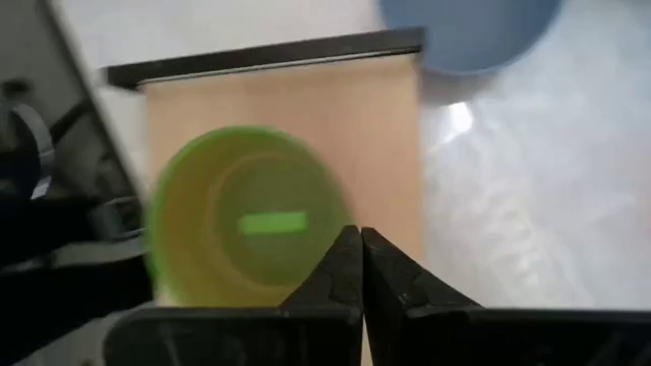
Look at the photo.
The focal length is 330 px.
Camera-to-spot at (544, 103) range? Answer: 33.2 cm
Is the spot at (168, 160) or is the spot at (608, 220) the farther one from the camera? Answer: the spot at (608, 220)
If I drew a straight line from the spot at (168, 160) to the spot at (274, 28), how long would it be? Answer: 21.9 cm
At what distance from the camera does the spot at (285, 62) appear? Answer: 19.5 cm
